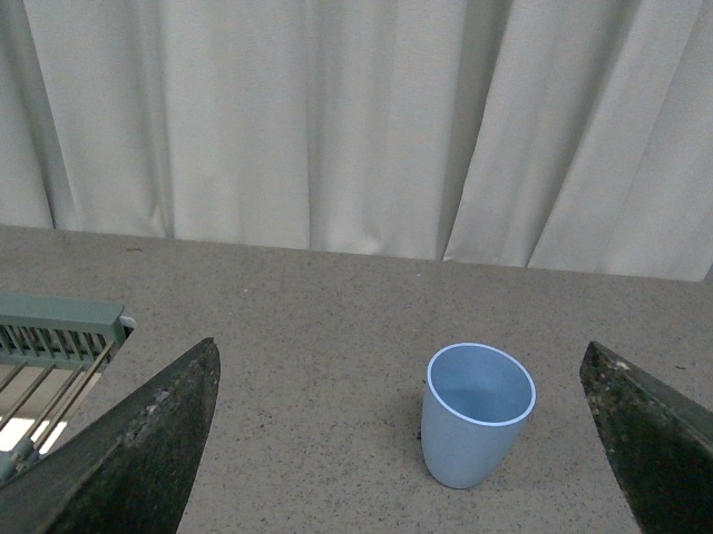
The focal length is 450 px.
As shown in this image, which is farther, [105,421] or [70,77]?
[70,77]

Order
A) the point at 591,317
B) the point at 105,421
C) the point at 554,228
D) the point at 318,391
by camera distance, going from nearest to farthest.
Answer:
the point at 105,421 → the point at 318,391 → the point at 591,317 → the point at 554,228

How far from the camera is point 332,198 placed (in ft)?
2.047

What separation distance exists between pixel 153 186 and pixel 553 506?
0.618 meters

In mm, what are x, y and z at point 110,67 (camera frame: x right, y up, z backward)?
(-301, 253, -540)

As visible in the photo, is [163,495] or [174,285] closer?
[163,495]

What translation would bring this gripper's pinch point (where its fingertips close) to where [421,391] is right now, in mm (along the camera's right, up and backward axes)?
(56, -100, -345)

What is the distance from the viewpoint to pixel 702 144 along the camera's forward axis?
1.815 feet

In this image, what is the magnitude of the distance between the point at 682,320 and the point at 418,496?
45.0 cm

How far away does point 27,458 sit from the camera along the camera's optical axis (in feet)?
1.221

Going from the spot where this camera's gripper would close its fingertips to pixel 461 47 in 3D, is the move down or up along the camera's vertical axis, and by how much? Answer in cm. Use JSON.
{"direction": "up", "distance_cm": 27.8}

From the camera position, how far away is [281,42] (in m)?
0.511

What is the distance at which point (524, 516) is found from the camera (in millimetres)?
346

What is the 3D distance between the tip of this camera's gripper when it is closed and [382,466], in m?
0.310

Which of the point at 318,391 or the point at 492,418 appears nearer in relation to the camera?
the point at 492,418

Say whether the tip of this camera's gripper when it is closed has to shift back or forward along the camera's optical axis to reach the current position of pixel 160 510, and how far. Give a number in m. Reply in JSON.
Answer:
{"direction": "back", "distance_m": 0.026}

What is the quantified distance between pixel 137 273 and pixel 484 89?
19.87 inches

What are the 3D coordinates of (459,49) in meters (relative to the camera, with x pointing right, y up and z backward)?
(0.119, 0.258, -0.507)

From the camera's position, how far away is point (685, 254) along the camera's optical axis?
639 mm

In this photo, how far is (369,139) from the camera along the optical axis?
0.573 m

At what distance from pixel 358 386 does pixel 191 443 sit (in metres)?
0.373

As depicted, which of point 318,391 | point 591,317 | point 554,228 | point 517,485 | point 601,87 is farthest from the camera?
point 554,228

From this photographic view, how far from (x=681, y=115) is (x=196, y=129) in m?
0.604

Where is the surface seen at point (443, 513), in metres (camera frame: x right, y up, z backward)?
(0.069, -0.187, -0.345)

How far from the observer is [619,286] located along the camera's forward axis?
24.93 inches

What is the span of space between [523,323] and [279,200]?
0.361 meters

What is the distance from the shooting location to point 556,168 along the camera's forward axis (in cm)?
58.9
